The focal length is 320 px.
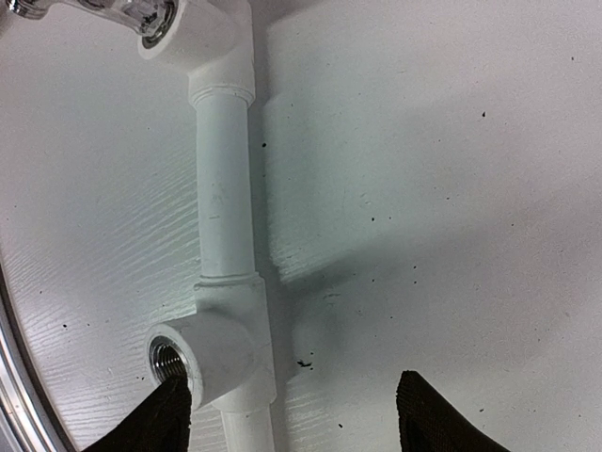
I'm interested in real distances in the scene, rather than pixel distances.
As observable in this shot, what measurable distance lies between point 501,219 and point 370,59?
0.112m

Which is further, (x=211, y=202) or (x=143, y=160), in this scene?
(x=143, y=160)

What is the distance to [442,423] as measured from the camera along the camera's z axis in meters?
0.062

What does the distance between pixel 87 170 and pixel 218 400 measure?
0.163 meters

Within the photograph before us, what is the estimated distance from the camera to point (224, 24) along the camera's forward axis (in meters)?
0.134

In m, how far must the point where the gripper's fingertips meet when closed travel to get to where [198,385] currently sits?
0.039

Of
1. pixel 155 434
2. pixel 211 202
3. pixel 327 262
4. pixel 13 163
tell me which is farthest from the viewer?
pixel 13 163

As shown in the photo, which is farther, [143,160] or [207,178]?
[143,160]

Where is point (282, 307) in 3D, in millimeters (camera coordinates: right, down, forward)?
(-6, 41, 163)

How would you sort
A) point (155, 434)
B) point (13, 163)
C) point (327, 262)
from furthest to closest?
point (13, 163) → point (327, 262) → point (155, 434)

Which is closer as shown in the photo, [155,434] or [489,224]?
[155,434]

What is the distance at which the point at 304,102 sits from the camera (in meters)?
0.164

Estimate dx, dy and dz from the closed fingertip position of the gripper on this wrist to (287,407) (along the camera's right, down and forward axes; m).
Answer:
(-0.006, 0.049, 0.067)

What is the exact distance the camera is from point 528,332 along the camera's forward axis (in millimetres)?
143

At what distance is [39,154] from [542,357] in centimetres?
36.8

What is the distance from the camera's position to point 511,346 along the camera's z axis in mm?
144

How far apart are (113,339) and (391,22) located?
0.850 feet

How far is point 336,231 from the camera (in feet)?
0.525

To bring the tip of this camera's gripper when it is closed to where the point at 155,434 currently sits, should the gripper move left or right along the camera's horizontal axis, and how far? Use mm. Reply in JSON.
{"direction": "left", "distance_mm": 39}

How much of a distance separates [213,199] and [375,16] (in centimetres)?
14.1

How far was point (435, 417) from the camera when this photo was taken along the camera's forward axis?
6.6cm

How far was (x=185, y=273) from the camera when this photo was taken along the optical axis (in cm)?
17.1

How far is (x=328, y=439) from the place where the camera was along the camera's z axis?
0.515 ft

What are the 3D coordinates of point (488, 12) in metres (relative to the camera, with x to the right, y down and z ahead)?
(0.124, -0.136, 0.149)

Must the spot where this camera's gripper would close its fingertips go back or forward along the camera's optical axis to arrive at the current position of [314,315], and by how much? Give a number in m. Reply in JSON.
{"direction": "forward", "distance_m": 0.067}

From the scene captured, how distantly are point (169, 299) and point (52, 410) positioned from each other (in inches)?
6.79

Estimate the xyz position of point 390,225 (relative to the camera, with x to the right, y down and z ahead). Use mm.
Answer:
(48, -1, 156)
